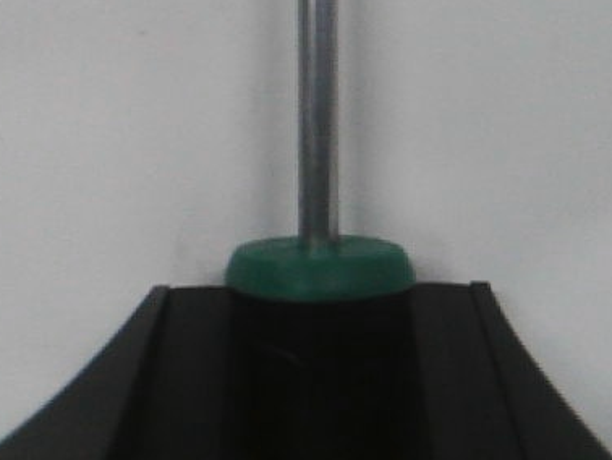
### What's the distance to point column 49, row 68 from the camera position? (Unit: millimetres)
126

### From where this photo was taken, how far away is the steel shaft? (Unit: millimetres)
115

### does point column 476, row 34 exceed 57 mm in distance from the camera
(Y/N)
Y

